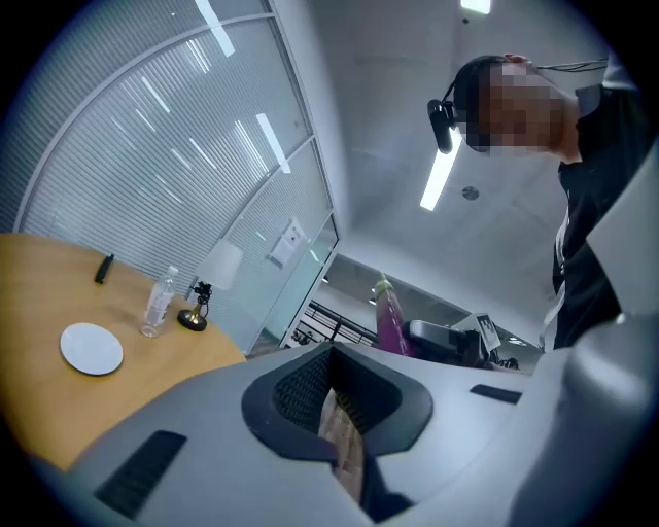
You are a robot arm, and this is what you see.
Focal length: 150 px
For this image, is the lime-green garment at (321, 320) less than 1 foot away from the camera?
There isn't a lime-green garment in this view.
How far off is the spot at (388, 231) from whoever took this picture? A rough figure will do.
The spot at (388, 231) sits about 9 feet away.
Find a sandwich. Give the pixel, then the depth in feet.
I don't see the sandwich anywhere in the frame.
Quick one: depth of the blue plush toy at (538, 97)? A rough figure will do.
I don't see a blue plush toy.
How far are the small lamp at (205, 292) and the spot at (462, 209) from each other? A rough figure will do.
I'd say 9 feet.
